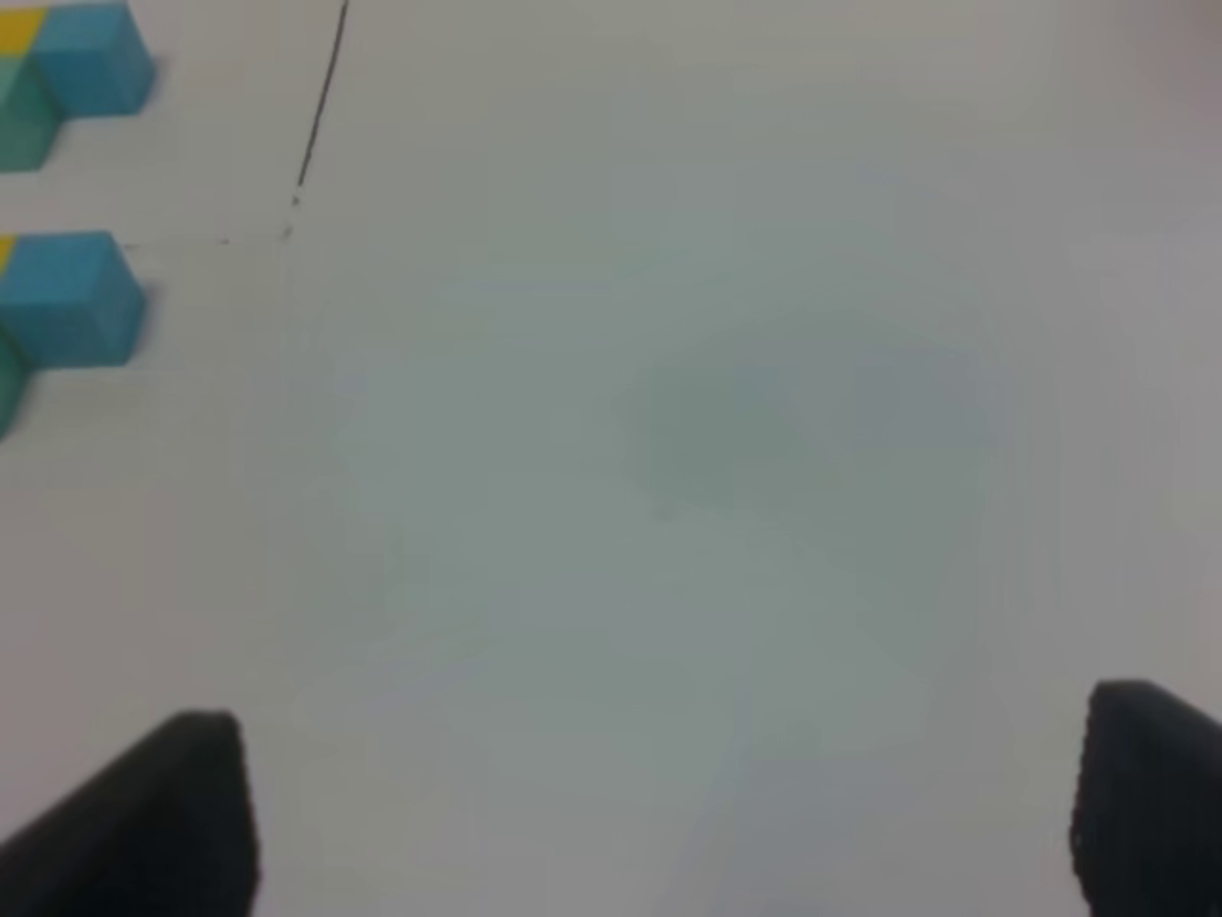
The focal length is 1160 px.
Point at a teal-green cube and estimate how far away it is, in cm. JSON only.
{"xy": [31, 115], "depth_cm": 48.5}
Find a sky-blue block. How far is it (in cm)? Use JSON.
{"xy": [69, 291], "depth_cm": 39.7}
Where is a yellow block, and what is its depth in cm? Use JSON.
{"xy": [20, 37], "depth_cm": 49.2}
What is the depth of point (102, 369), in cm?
41.7
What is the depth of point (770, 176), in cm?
47.8
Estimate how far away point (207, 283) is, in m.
0.443
